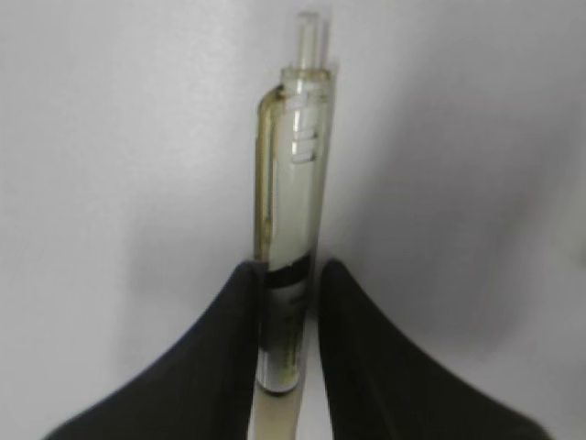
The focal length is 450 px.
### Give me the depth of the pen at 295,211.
10.1 centimetres.

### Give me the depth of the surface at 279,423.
12.4 centimetres.

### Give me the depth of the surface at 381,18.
9.0 centimetres.

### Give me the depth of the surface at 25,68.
9.9 centimetres.

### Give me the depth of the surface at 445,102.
9.5 centimetres.

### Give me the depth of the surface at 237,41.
9.4 centimetres.

